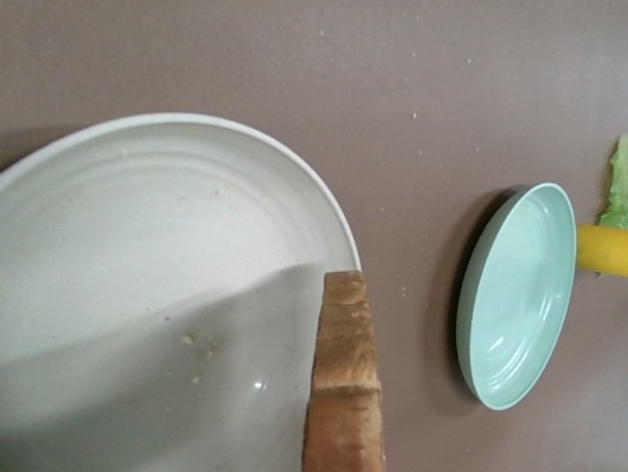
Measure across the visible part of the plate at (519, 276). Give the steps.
Actual size ≈ 19.9 cm
Opposite edges: (487, 405), (542, 183)
Size in the image = √((542 − 487)² + (405 − 183)²) = 229 px
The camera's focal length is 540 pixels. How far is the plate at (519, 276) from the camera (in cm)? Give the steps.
Depth = focal length × actual size ÷ size in the image = 540 × 19.9 ÷ 229 = 46.9 cm
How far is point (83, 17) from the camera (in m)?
0.186
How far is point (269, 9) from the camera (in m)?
0.242
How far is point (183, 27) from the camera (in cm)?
21.4
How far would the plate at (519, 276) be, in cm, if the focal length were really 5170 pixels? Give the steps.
Depth = focal length × actual size ÷ size in the image = 5170 × 19.9 ÷ 229 = 449.3 cm
